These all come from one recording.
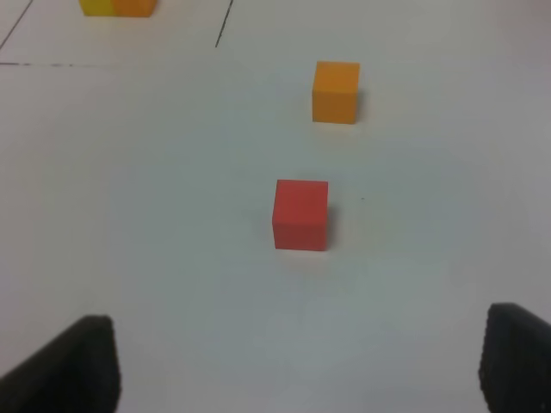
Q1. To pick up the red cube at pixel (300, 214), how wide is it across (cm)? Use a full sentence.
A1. The real-world width of the red cube at pixel (300, 214) is close to 4.0 cm.

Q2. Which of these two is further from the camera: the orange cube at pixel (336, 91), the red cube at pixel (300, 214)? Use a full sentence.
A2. Measured from the camera, the farther of the orange cube at pixel (336, 91) and the red cube at pixel (300, 214) is the orange cube.

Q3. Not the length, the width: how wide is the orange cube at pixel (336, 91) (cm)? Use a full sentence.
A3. The width of the orange cube at pixel (336, 91) is 4.0 cm.

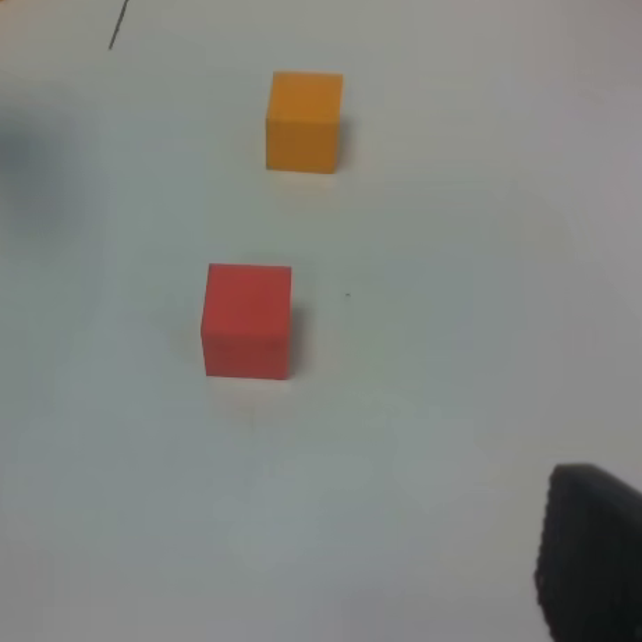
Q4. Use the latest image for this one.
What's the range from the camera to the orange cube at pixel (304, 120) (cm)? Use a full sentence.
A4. The orange cube at pixel (304, 120) lies at roughly 46.7 cm from the camera.

